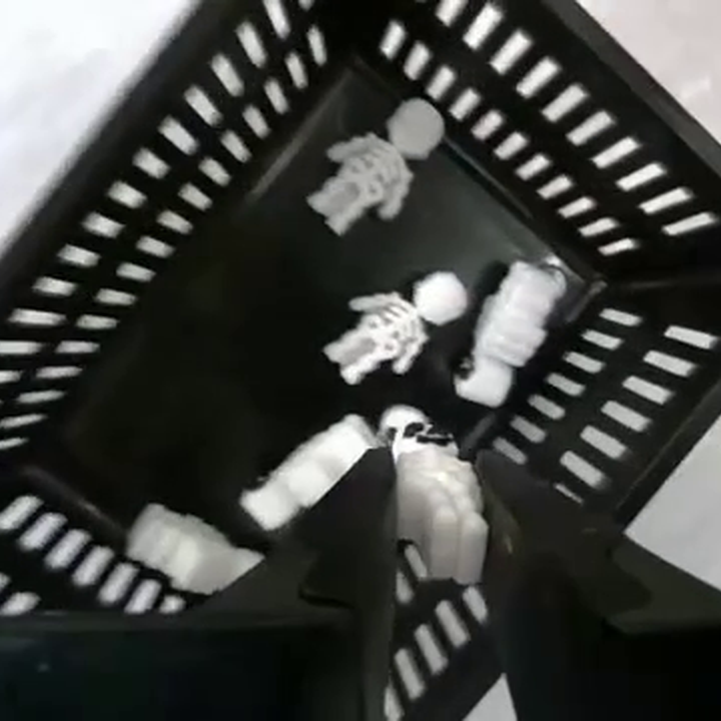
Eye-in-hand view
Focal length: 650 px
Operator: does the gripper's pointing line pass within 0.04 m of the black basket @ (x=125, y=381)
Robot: no
